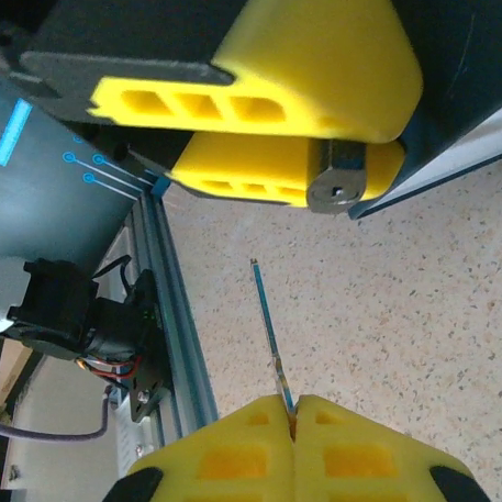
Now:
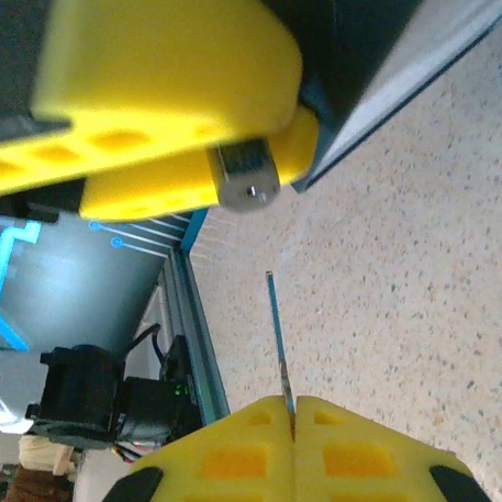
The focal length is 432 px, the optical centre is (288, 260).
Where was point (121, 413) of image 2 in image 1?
[91, 328]
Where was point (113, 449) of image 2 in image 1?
[79, 361]
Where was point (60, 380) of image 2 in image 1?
[41, 289]
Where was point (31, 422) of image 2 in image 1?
[10, 323]
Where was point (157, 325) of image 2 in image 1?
[127, 257]
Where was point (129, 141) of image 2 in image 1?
moved
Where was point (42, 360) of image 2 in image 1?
[25, 268]
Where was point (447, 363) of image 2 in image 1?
[395, 276]
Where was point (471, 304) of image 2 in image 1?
[420, 233]
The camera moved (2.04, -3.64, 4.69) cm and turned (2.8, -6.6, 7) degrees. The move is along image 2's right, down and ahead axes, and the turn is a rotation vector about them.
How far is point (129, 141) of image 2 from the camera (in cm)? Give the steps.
In image 1: it moved, so can't triangulate
Estimated depth: about 7.1 cm
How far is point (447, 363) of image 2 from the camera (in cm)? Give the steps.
In image 1: (395, 276)
Lens distortion: small
Without the rotation = (395, 276) rotated by (-2.8, 6.6, -7) degrees = (452, 281)
Parallax in y = 281 - 363 = -82 px
Pixels from centre = 281 - 260 = 21 px
Depth = (focal length * move down - pixels from centre * move ahead) / parallax = (432 * (-3.64) - 21 * 4.69) / (-82) = (-1572.48 - 98.49) / (-82) = -1670.97 / (-82) = 20.4 cm
